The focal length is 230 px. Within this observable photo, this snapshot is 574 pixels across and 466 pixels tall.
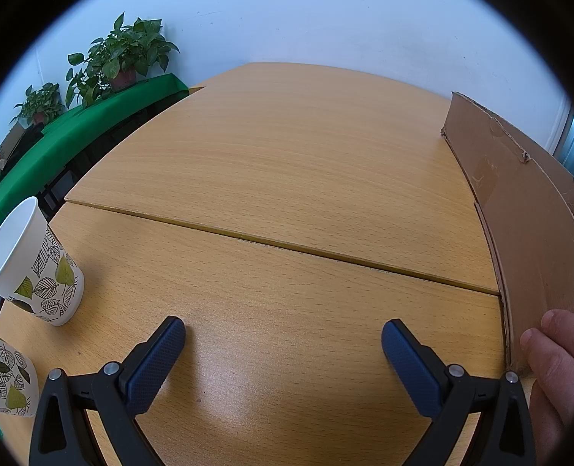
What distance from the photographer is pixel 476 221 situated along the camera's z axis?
16.2cm

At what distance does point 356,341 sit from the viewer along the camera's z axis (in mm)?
103

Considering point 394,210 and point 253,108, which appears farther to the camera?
point 253,108

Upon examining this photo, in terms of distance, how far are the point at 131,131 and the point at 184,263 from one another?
0.86 metres

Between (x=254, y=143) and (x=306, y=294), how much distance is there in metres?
0.17

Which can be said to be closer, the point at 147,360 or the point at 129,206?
the point at 147,360

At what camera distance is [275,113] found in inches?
11.12

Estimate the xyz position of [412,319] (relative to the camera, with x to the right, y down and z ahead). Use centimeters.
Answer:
(7.0, 4.6, 10.9)

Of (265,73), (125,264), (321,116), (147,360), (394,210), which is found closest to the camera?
(147,360)

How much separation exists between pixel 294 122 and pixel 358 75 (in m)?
0.50

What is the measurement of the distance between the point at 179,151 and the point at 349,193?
17.8 cm

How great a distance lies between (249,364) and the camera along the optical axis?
9.6cm

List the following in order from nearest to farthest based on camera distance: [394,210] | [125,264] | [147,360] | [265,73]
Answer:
[147,360], [125,264], [394,210], [265,73]

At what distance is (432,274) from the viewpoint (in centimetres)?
12.7

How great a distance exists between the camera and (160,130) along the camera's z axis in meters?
0.27

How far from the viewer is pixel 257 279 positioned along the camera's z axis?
0.13m

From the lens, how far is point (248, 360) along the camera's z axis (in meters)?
0.10

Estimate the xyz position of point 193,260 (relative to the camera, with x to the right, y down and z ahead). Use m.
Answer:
(-0.058, 0.017, 0.136)

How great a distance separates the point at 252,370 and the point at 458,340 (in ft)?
0.38

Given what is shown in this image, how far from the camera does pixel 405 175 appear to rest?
197 mm

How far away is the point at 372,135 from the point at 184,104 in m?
0.31

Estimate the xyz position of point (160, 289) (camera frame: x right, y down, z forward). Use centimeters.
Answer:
(-7.6, 3.3, 12.3)
